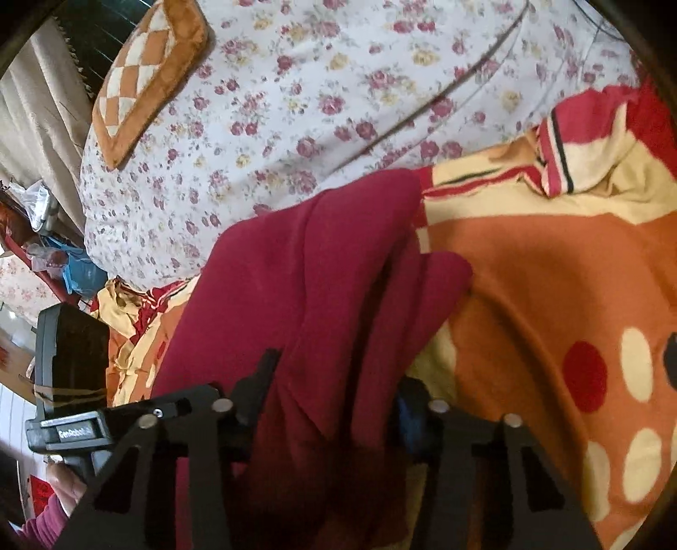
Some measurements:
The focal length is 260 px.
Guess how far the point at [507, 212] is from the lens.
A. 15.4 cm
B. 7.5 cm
A
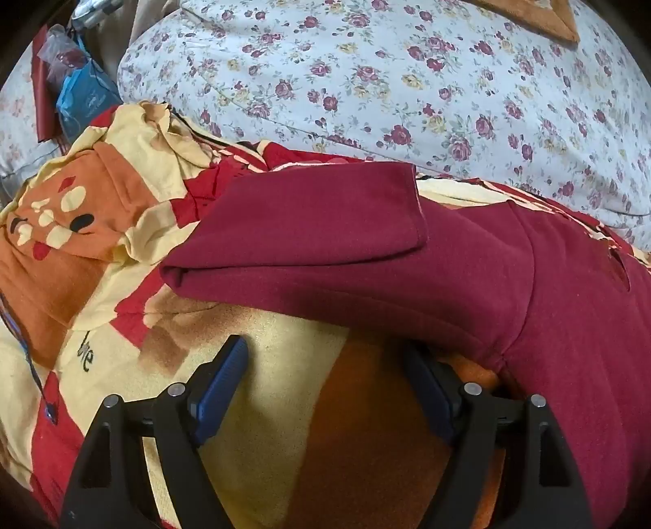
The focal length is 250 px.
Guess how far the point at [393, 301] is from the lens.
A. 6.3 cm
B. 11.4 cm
B
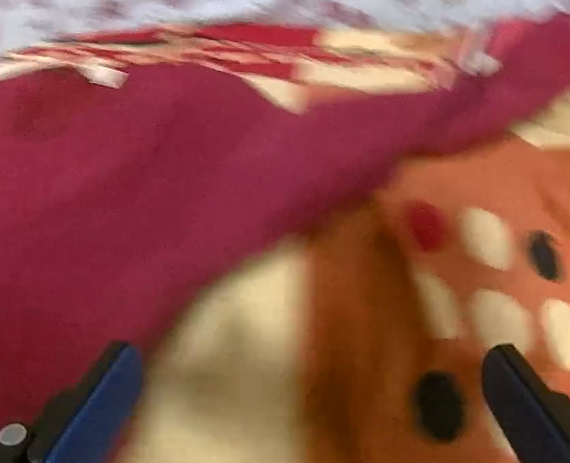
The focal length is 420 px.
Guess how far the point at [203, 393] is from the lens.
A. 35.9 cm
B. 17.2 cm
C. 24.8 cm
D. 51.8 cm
B
